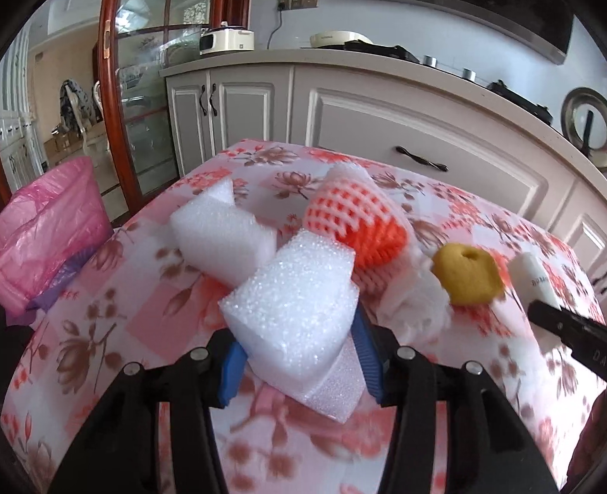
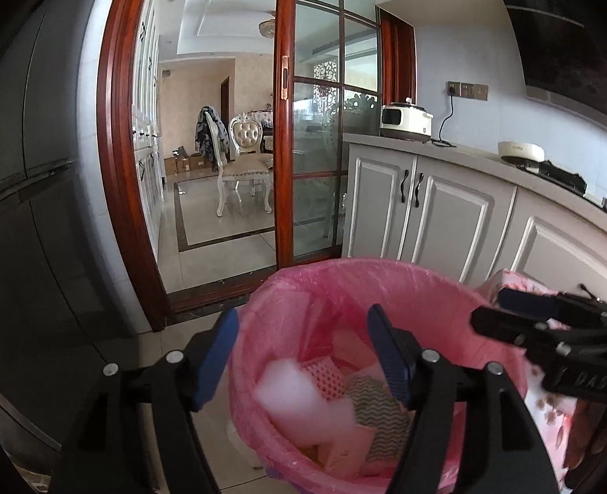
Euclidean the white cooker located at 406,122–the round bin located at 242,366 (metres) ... 1.15
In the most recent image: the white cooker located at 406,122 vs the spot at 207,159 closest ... white cooker located at 406,122
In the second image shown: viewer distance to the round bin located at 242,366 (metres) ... 0.14
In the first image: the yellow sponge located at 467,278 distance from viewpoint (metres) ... 0.16
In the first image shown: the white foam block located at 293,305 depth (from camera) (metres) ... 0.08
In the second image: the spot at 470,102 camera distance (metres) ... 0.86
